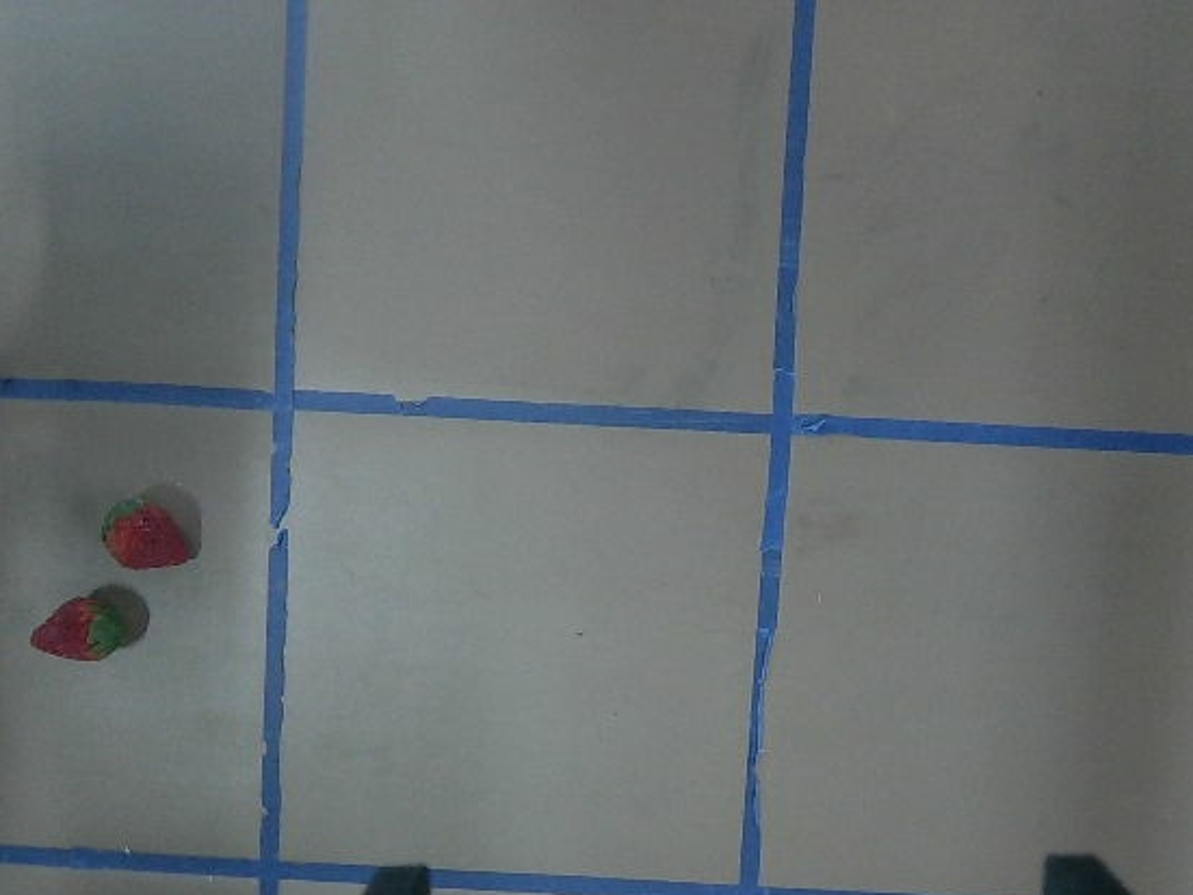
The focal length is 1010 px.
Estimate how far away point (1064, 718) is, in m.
0.499
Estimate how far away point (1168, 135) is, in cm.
47.9
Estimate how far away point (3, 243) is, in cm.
48.3
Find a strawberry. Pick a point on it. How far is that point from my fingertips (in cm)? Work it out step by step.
Where the fingertips would meet: pixel (731, 886), depth ≈ 16.0 cm
Strawberry: pixel (143, 540), depth ≈ 47.1 cm
Forward = object depth − fingertip depth = 47.1 − 16.0 = 31.1 cm
Right of the fingertips ≈ -25.1 cm
Down from the fingertips ≈ -5.0 cm
Total distance = √(forward² + right² + down²) = √(31.1² + (-25.1)² + (-5.0)²) = 40.3 cm
